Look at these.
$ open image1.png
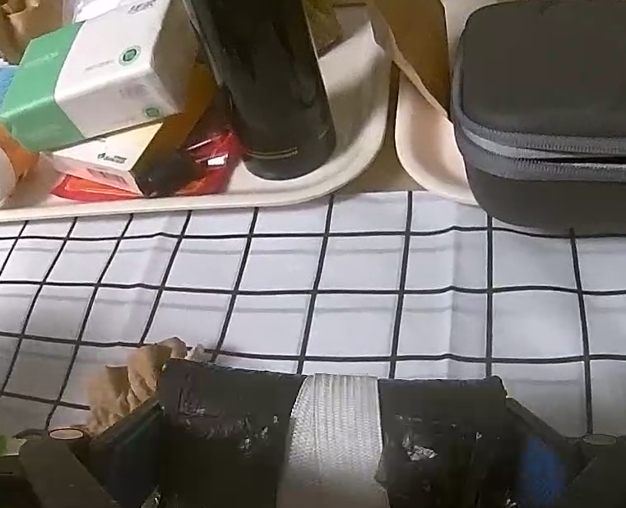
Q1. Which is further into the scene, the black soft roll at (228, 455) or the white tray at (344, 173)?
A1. the white tray

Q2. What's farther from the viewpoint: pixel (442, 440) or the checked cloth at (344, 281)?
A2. the checked cloth at (344, 281)

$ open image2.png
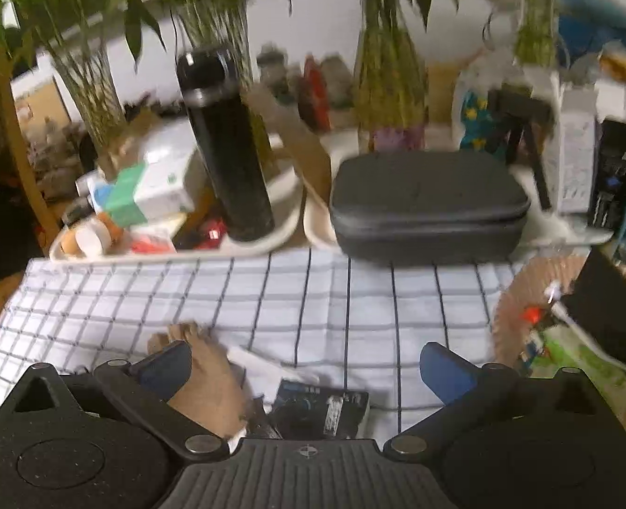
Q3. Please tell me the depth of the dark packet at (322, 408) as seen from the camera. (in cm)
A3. 24.6 centimetres

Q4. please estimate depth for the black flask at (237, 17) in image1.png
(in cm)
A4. 30.6 centimetres

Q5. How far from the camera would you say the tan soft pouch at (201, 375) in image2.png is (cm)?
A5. 29.6 centimetres

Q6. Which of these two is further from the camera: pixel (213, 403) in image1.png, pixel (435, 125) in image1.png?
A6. pixel (435, 125) in image1.png

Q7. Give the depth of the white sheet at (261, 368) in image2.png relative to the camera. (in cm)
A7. 30.4 centimetres

